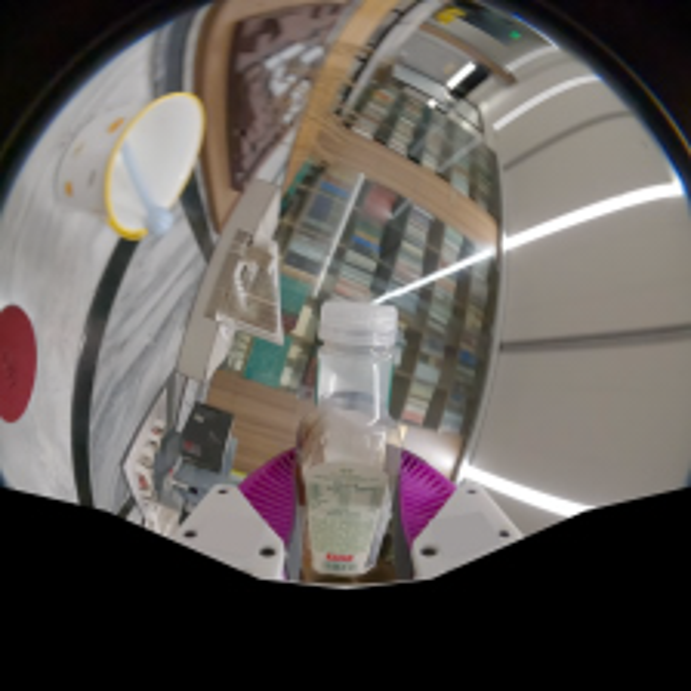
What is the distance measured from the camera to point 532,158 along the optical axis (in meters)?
2.497

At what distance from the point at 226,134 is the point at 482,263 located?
10.678 feet

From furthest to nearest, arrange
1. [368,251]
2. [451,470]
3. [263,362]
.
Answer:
[451,470], [368,251], [263,362]

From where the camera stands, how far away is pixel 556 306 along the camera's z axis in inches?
82.70

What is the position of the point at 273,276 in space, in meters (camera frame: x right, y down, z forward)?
(-0.194, -0.183, 0.685)

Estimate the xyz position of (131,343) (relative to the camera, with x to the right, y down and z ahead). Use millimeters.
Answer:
(-316, -1, 301)

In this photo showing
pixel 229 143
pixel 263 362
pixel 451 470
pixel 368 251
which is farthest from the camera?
pixel 451 470

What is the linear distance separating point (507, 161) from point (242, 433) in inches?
208.09

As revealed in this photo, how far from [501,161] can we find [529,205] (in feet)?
4.548

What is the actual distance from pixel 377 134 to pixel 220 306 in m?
3.233

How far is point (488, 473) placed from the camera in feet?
7.673

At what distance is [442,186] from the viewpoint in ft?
9.051

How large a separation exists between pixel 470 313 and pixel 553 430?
156.5cm

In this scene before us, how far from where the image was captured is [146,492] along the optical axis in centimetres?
39.4

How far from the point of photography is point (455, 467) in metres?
2.623

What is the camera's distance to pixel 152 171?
11.8cm

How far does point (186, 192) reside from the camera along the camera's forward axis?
11.68 inches

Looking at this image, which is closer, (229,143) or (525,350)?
(229,143)

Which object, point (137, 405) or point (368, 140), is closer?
point (137, 405)

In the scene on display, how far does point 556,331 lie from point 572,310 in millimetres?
287

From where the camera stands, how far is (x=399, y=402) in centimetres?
241.4

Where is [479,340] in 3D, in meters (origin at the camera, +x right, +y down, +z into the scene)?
(1.507, -0.044, 2.782)

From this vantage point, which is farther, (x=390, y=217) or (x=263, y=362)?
(x=390, y=217)
